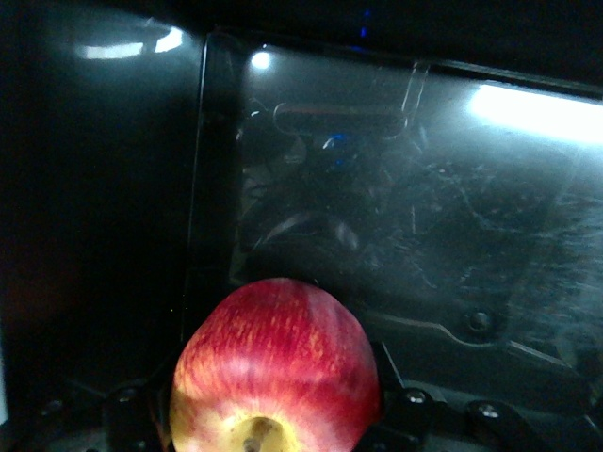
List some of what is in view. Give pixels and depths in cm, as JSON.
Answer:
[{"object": "apple", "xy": [275, 372], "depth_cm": 10.7}]

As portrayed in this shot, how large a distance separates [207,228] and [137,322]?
0.171ft

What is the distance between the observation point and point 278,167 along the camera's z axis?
16.5 centimetres

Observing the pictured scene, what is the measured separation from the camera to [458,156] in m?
0.155

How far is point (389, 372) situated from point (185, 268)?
110mm

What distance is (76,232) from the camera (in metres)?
0.110

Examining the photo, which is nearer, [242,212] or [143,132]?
[143,132]

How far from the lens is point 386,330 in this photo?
0.596ft

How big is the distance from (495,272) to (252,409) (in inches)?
4.89

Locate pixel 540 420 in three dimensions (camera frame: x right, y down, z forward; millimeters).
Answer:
(121, 98, 186)

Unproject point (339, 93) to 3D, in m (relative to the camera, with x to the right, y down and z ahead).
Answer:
(0.015, -0.057, 0.153)

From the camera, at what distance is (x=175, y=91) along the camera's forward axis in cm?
14.0

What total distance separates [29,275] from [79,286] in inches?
0.79

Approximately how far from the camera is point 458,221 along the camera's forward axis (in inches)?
6.41

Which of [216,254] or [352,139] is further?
[216,254]

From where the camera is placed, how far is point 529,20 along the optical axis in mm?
111

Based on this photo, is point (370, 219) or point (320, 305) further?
point (370, 219)

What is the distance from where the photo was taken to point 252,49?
15.2cm
